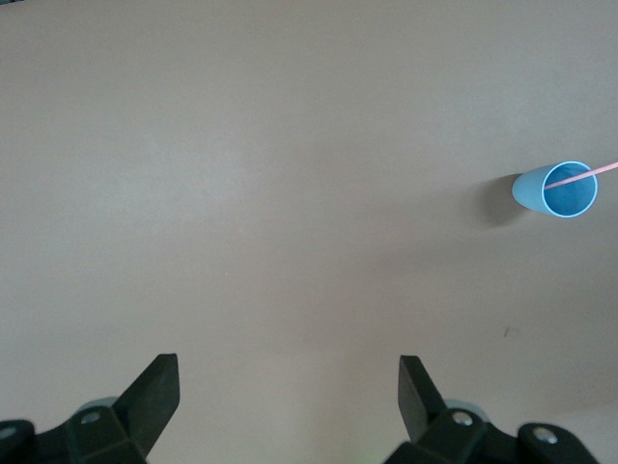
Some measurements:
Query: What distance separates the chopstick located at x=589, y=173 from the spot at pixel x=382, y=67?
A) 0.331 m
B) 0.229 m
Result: A)
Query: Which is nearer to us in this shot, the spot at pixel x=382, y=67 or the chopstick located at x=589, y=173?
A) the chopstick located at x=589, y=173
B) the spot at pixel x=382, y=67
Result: A)
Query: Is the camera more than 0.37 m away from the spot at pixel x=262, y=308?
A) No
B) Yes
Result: B)
